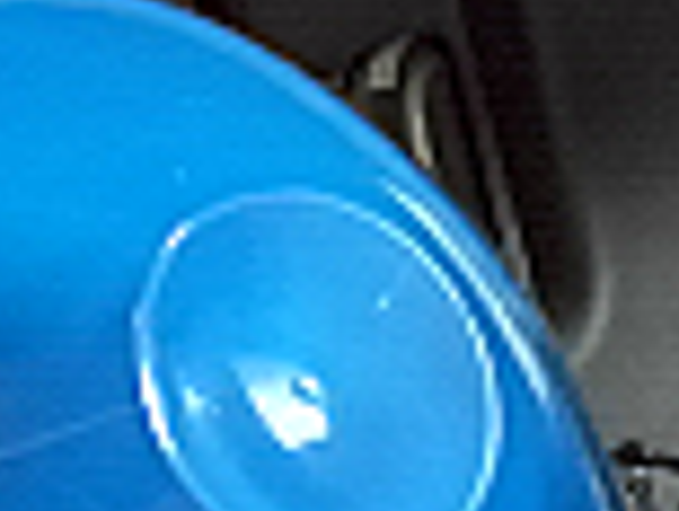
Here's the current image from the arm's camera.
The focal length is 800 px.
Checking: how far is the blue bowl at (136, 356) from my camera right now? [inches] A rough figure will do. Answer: 8 inches
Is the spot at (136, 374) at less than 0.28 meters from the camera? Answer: Yes
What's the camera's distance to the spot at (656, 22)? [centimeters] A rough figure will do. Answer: 36 centimeters
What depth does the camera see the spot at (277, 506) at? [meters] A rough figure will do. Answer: 0.19 meters
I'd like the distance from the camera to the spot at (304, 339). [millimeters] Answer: 178 millimeters
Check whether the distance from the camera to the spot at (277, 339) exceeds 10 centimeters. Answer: Yes
